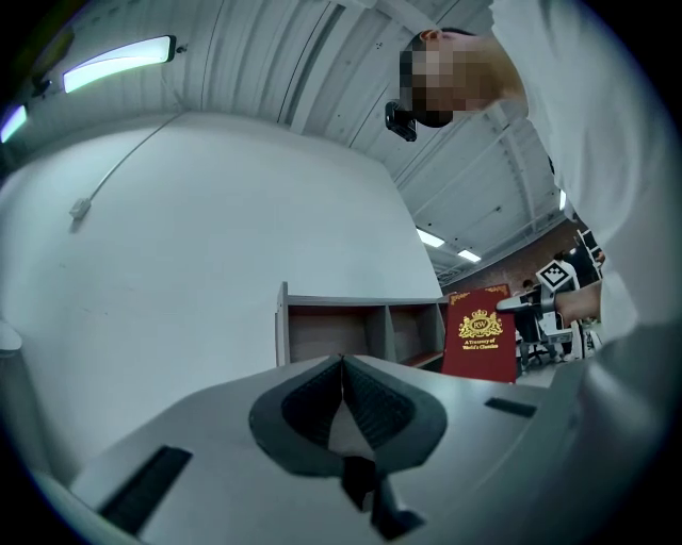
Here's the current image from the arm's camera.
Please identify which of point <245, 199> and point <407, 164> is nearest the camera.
That's point <245, 199>.
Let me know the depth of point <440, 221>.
It's 2.61 metres away.
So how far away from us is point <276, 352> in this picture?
0.43 metres, roughly.
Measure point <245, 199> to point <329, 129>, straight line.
roughly 1.35 metres
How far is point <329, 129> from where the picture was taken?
Point <329, 129> sits about 1.30 metres away.
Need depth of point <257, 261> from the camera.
Approximately 0.53 metres.
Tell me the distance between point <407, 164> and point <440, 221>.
Somewhere around 1.41 metres.
